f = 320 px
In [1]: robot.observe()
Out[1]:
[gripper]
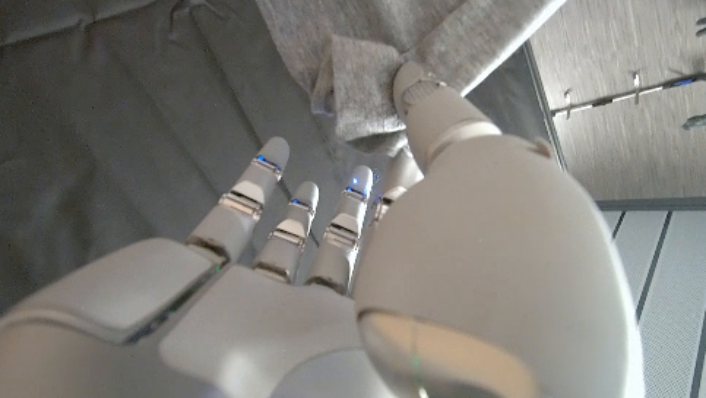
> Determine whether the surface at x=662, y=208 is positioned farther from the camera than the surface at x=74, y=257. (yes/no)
yes
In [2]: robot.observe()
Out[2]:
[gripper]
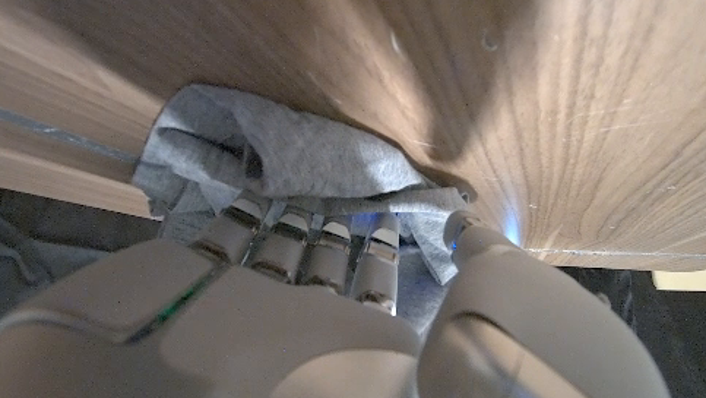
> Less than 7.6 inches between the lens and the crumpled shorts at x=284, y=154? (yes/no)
yes
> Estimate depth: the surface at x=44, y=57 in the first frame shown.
approximately 13.8 inches
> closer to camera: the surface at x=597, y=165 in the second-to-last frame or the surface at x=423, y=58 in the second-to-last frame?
the surface at x=423, y=58 in the second-to-last frame
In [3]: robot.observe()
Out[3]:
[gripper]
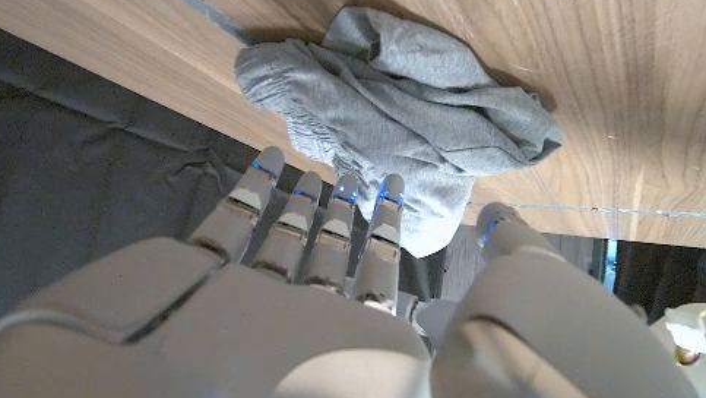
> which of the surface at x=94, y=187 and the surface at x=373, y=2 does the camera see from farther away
the surface at x=94, y=187
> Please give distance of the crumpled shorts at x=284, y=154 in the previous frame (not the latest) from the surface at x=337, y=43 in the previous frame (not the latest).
approximately 1.5 inches
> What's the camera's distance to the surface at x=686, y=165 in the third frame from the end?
approximately 60.9 inches
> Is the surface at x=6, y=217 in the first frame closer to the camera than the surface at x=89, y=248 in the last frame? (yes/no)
yes
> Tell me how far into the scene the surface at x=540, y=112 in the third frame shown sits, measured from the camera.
approximately 10.3 inches
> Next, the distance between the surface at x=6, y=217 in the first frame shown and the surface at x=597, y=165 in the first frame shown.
approximately 88.9 inches
